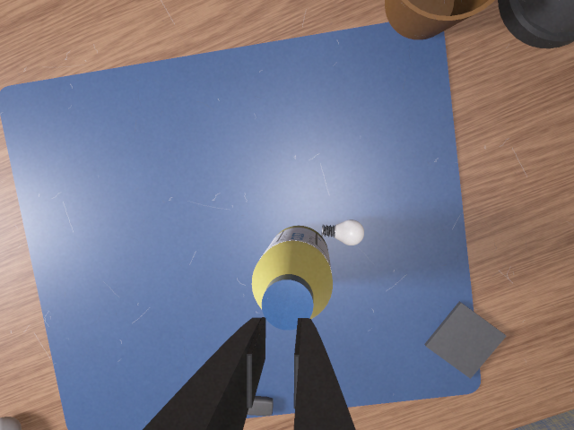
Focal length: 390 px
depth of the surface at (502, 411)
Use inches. 14.5 inches
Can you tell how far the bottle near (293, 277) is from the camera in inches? 9.1 inches
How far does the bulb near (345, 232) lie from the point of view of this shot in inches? 13.4 inches
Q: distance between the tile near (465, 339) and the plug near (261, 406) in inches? 8.0 inches
